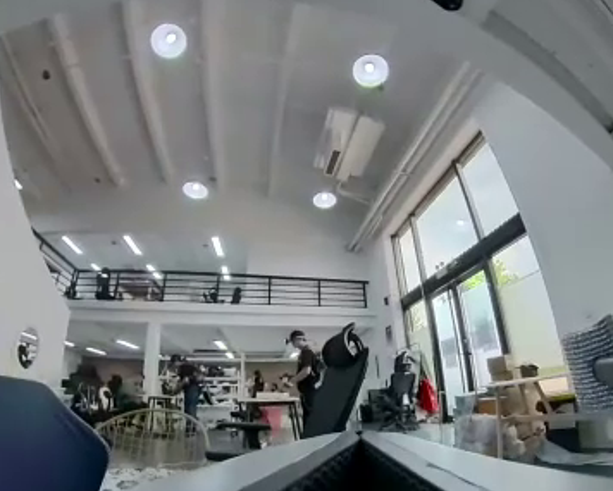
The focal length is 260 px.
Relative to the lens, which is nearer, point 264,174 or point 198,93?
point 198,93

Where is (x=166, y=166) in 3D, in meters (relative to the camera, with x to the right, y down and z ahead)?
(-2.671, -1.565, 4.881)

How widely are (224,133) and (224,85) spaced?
0.90 metres

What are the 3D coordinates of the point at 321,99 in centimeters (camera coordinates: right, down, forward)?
(16.8, -228.6, 395.7)

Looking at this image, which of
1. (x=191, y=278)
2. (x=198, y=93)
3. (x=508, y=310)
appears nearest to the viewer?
(x=508, y=310)

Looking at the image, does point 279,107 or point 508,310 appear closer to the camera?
point 508,310

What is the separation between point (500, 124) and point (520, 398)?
3.13m

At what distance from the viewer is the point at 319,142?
15.075 feet

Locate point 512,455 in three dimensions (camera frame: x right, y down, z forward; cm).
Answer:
(173.8, 175.3, 132.0)

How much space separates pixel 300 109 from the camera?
13.550 ft

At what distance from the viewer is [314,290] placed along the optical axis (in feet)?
18.14

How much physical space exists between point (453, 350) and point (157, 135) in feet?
20.03

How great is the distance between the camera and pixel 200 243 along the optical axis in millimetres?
5434

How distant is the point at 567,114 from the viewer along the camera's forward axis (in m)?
1.16

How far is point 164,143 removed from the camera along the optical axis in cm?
452.7

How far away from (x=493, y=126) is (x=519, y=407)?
3274mm

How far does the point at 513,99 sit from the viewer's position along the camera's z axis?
2408 millimetres

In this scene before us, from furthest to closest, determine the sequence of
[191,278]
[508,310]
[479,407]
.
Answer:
[191,278] > [508,310] > [479,407]

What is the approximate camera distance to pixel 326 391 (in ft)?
3.31

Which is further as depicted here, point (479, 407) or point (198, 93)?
point (198, 93)

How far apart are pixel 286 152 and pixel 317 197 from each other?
3.669ft

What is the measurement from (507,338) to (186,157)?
6.02m

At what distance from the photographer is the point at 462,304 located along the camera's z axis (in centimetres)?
347.8
